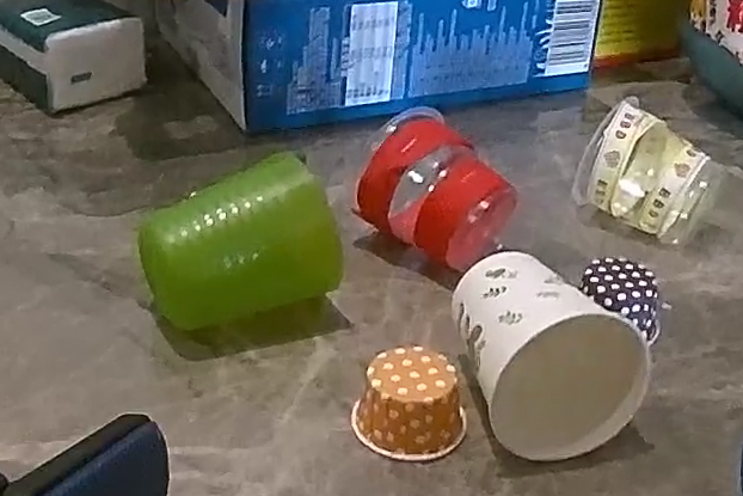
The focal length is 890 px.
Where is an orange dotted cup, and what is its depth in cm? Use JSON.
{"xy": [412, 406], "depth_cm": 35.3}
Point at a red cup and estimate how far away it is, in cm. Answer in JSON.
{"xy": [436, 191], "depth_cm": 46.6}
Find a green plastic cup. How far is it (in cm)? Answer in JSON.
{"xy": [245, 239], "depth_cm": 40.2}
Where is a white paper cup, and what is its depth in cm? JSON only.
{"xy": [550, 359], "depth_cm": 34.3}
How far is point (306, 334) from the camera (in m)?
0.427
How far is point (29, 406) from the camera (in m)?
0.358
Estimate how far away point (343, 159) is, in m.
0.602
